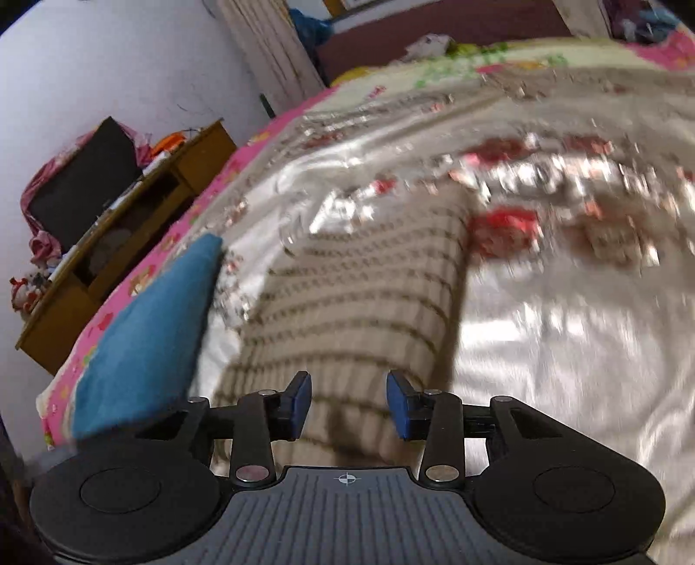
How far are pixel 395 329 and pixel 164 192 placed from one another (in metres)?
1.383

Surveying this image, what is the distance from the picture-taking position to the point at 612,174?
24.5cm

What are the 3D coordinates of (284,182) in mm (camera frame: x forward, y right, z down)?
(537, -114, -207)

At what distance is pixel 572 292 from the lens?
0.651ft

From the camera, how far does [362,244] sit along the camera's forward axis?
0.302 meters

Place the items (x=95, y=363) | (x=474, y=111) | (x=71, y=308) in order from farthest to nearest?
(x=71, y=308) > (x=474, y=111) > (x=95, y=363)

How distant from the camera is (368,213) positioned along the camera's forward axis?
38.9 cm

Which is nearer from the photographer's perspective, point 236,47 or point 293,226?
point 293,226

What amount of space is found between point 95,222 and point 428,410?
62.51 inches

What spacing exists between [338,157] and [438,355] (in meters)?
0.423

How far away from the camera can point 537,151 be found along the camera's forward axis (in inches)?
12.74

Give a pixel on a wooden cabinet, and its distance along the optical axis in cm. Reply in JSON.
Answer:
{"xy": [130, 243], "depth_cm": 105.5}

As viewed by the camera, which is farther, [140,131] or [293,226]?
[140,131]

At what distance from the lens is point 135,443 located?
0.055m

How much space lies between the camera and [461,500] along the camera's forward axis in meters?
0.048

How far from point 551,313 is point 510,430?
6.74 inches

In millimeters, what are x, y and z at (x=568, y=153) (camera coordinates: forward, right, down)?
(295, 264, -177)

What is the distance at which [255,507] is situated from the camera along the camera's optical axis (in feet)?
0.153
